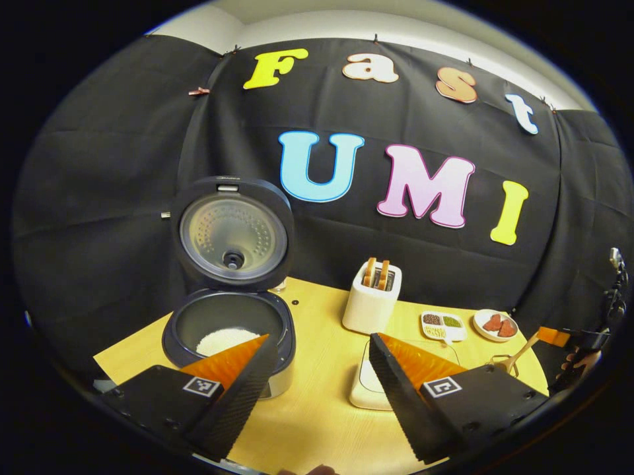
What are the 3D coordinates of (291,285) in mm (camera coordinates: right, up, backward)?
(-97, -205, -774)

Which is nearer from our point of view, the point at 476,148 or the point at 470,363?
the point at 470,363

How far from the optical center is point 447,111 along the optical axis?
0.56 meters

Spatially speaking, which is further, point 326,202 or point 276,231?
point 326,202

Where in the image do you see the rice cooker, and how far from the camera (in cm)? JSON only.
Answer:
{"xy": [228, 330], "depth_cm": 39.9}

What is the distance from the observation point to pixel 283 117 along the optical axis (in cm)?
72.7

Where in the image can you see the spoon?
[512,361]

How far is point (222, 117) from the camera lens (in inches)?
29.58

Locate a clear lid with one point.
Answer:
(368, 386)

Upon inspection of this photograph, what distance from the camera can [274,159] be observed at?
0.78m

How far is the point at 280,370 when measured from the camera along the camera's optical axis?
0.24 m

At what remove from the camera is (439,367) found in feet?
0.25

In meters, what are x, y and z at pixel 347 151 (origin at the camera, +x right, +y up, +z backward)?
(0.110, 0.357, -0.705)

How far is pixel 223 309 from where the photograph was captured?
0.39 meters

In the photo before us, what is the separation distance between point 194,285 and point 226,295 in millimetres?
691

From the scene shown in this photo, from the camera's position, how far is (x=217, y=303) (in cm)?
38.5

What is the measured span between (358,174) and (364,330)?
22.91 inches

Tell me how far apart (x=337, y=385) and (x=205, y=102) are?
4.409ft

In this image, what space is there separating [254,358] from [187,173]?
3.372ft
